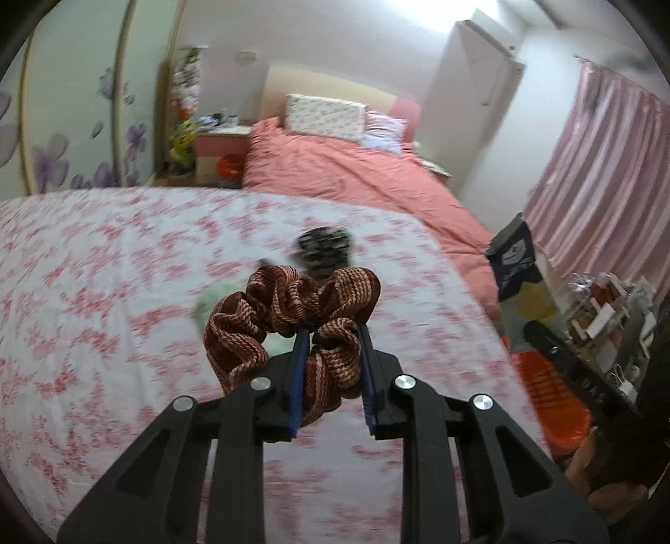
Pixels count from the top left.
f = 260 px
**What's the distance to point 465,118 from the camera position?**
2.27 m

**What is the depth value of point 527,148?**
1.99 m

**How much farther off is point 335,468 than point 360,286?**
0.04 m

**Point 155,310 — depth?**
0.22 m

